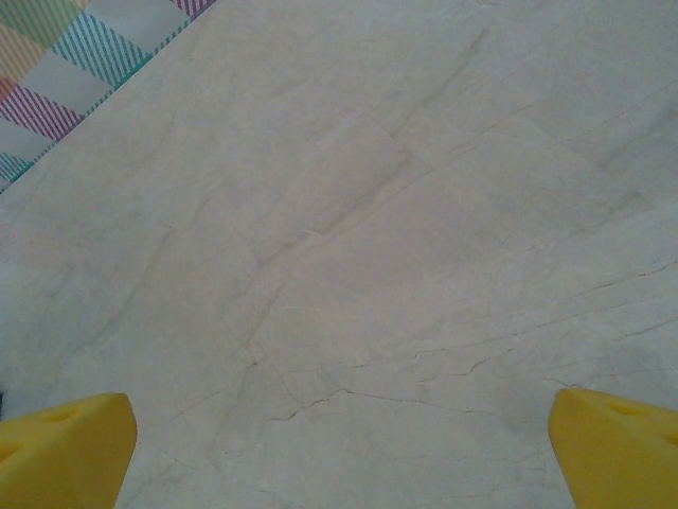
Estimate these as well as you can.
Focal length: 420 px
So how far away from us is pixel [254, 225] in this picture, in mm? Roughly 367 mm.
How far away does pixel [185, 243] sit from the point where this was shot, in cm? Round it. Its depth is about 42 cm.
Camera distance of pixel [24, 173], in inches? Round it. Looks like 30 in.
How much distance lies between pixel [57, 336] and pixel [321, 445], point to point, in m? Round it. Best guess: 0.42 m.
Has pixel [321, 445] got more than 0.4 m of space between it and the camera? no
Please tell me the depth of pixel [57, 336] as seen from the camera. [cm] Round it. I'd say 52 cm.
